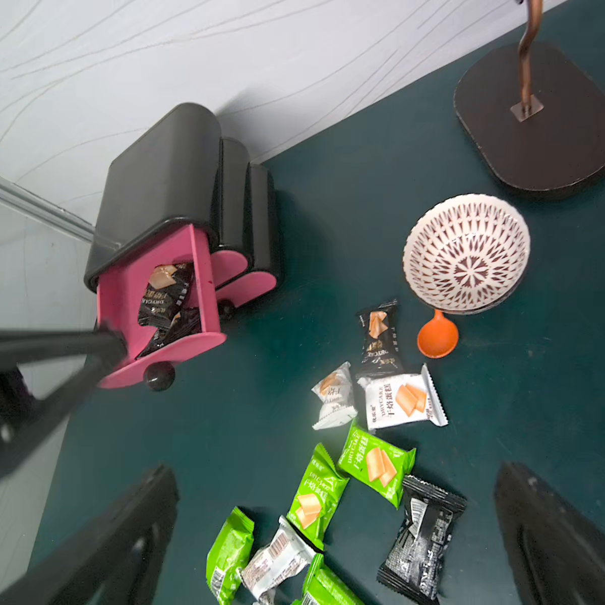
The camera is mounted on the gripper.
Lining my fingers up with the pink drawer @ (x=111, y=294) takes a sideways move of 274 mm left.
The fingertips would draw level with the pink drawer @ (x=111, y=294) after a forward move of 318 mm.
